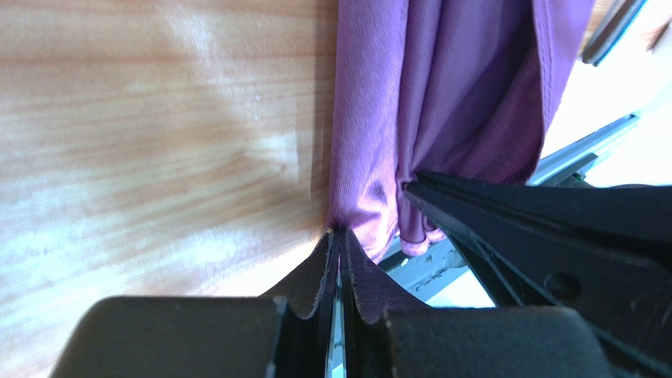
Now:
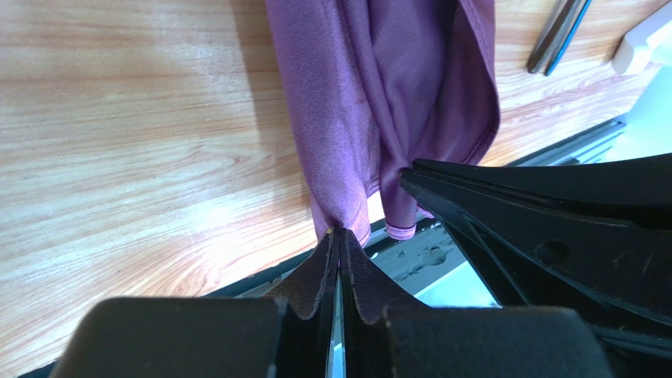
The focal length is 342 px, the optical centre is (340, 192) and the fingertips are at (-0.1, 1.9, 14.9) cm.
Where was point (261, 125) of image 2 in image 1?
[316, 123]
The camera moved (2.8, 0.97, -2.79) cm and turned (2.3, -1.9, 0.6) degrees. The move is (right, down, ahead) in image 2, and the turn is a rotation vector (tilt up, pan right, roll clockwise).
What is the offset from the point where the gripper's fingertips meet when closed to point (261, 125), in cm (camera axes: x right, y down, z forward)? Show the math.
Same point in image 1: (316, 123)
Lens distortion: small
Corrected for the turn = (316, 123) rotated by (-2.3, 1.9, -0.6) degrees = (327, 137)
Parallax in x = 327 - 261 = 66 px
Pixels from centre = 327 - 340 = -13 px
Depth = (focal length × move right - pixels from centre × move ahead) / parallax = (342 × 2.8 - (-13) × (-2.79)) / 66 = (957.6 - 36.27) / 66 = 921.33 / 66 = 14.0 cm
Right of the camera = (x - centre x) × depth / focal length = (261 - 340) × 14.0 / 342 = -3.2 cm
Down from the camera = (y - centre y) × depth / focal length = (125 - 192) × 14.0 / 342 = -2.7 cm
Offset = (right, down, depth) - fingertips = (-3.2, -2.7, 14.0) - (-0.1, 1.9, 14.9) = (-3.1, -4.6, -0.9) cm
Between the fingers? no
